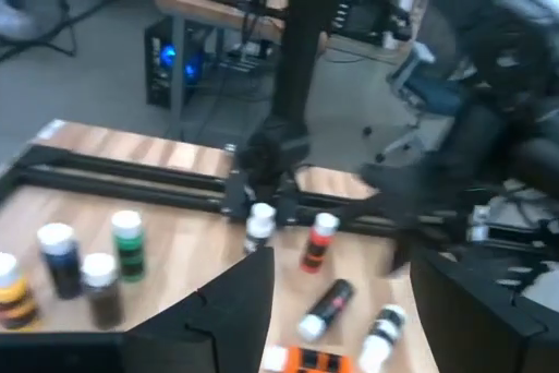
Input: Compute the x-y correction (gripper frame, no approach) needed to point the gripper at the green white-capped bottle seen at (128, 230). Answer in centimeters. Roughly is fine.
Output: Left by 23 cm; down by 12 cm.
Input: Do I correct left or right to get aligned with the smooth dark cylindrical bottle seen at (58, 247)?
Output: Left.
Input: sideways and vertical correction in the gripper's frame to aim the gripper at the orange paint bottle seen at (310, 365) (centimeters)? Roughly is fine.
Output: Left by 2 cm; down by 26 cm.
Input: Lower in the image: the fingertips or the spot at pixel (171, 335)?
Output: The spot at pixel (171, 335).
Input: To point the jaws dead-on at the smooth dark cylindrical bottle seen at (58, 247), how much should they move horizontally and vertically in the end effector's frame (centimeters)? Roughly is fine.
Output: Left by 29 cm; down by 12 cm.
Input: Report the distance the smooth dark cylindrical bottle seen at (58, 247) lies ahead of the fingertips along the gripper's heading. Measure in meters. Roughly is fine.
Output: Roughly 0.23 m.
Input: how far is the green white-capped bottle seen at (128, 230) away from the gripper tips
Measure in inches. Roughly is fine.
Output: Roughly 15 in.
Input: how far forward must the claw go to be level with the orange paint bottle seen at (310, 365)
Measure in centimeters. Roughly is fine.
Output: Roughly 22 cm.
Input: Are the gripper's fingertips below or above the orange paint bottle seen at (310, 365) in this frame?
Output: Above.
